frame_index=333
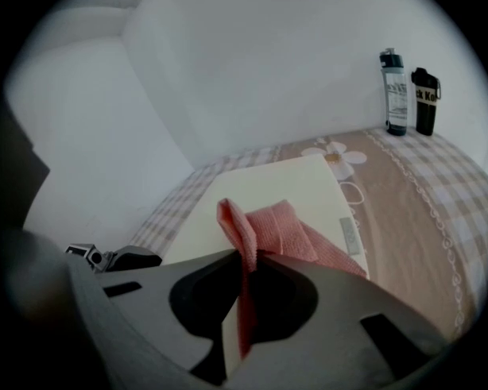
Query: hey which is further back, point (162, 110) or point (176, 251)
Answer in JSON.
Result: {"estimate": "point (162, 110)"}
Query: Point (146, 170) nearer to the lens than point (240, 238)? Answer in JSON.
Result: {"estimate": false}
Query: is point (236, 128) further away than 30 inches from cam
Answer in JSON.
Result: {"estimate": false}
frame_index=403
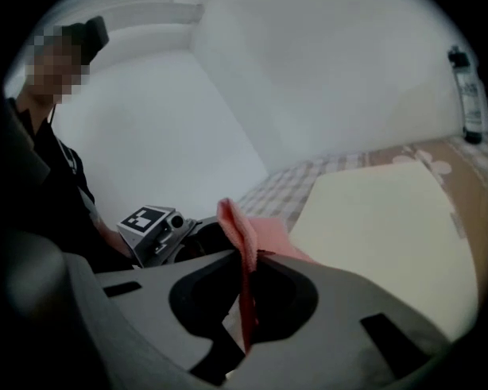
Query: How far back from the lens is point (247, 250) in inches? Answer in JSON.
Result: {"estimate_in": 3.8}
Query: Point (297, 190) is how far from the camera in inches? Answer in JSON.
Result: {"estimate_in": 15.7}
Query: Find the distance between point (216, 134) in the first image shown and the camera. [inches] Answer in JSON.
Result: {"estimate_in": 20.0}
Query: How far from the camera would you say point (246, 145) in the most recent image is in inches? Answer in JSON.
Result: {"estimate_in": 27.1}
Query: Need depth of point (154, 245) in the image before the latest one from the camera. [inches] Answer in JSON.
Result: {"estimate_in": 11.6}
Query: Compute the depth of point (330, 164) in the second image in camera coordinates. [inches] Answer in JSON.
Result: {"estimate_in": 15.5}
